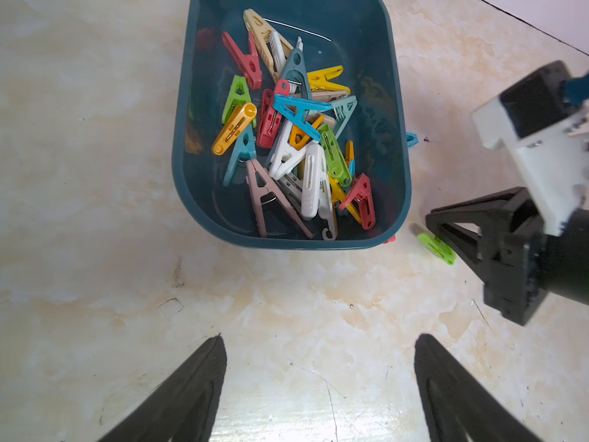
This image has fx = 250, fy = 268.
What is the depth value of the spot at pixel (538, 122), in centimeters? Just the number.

13.1

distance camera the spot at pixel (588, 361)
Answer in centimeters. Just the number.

27.5

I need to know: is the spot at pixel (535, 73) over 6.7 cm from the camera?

Yes.

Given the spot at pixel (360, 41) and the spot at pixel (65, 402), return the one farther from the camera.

spot at pixel (360, 41)

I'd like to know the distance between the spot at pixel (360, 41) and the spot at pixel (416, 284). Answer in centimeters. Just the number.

24.1

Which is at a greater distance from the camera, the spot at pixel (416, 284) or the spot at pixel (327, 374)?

spot at pixel (416, 284)

